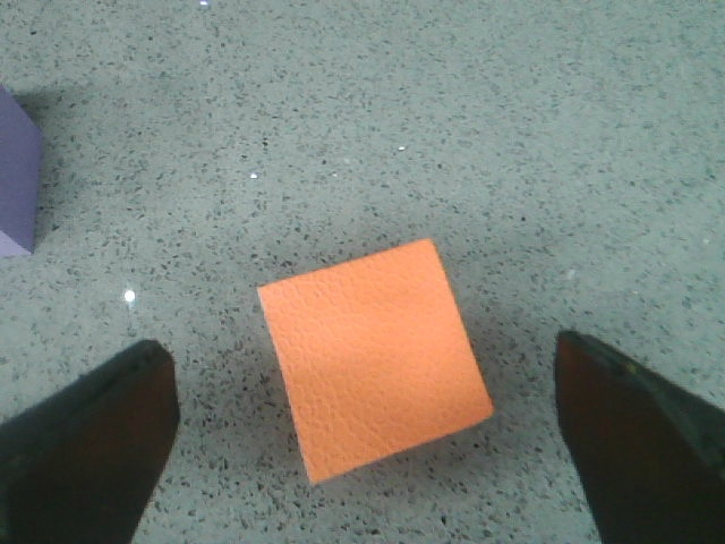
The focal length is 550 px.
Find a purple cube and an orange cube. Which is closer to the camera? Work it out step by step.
Purple cube: pixel (13, 171), depth: about 22.3 cm
Orange cube: pixel (374, 358), depth: about 16.9 cm
Depths: 16.9 < 22.3
Answer: orange cube
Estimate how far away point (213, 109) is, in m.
0.268
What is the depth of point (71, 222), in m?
0.242
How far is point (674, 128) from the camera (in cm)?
28.1
